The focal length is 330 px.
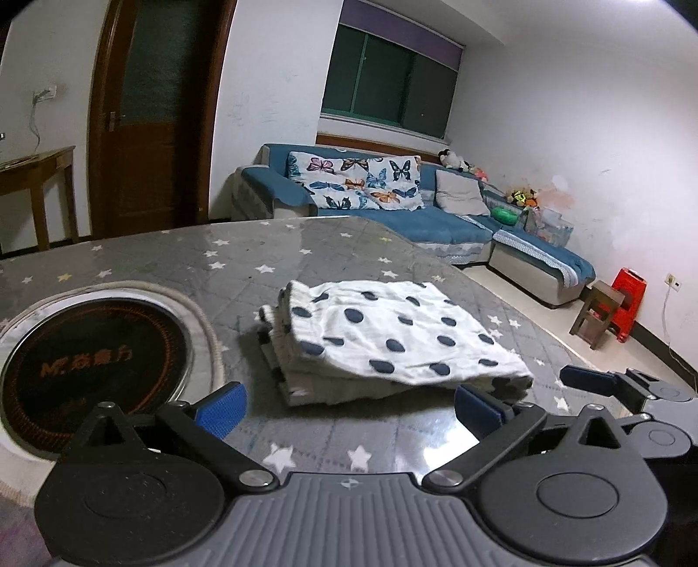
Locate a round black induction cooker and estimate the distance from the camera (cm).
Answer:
(92, 367), 23.1 cm

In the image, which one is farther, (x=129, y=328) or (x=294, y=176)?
(x=294, y=176)

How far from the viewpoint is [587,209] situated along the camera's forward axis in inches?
89.73

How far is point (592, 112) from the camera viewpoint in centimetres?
193.7

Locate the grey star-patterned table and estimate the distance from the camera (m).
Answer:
[244, 257], 0.470 m

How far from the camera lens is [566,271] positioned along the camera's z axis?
2024mm

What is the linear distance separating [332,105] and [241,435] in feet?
10.61

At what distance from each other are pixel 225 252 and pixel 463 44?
4163 millimetres

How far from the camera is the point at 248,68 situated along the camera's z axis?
163.1cm

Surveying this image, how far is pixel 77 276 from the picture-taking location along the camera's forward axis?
340 millimetres

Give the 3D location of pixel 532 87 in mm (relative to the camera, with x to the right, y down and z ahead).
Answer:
(1834, -2248, 2369)

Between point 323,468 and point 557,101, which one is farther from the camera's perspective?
point 557,101

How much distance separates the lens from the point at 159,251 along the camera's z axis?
44.4 centimetres

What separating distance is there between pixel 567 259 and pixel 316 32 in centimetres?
258.3

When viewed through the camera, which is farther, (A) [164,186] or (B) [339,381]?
(A) [164,186]

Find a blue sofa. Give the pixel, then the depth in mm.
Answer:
(419, 214), 2372 mm

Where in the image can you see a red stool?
(624, 305)

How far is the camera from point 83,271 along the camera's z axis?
353 millimetres

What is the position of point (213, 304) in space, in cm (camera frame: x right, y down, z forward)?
(-16.0, -0.4, 35.4)

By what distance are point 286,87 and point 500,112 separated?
2315 mm

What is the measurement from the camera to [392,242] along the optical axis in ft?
2.12
